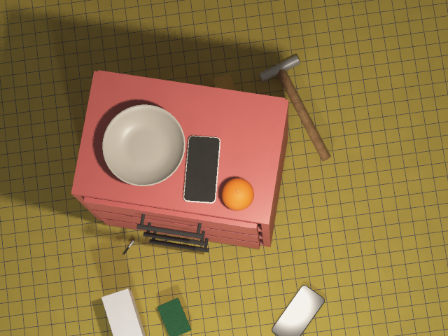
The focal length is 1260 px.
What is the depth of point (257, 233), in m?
2.94
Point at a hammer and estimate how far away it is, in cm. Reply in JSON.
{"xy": [296, 101], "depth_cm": 330.5}
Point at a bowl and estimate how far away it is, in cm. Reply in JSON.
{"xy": [143, 145], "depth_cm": 287.6}
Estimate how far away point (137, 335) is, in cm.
316.1
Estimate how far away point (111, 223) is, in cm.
322.7
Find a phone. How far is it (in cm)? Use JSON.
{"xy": [298, 313], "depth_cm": 322.4}
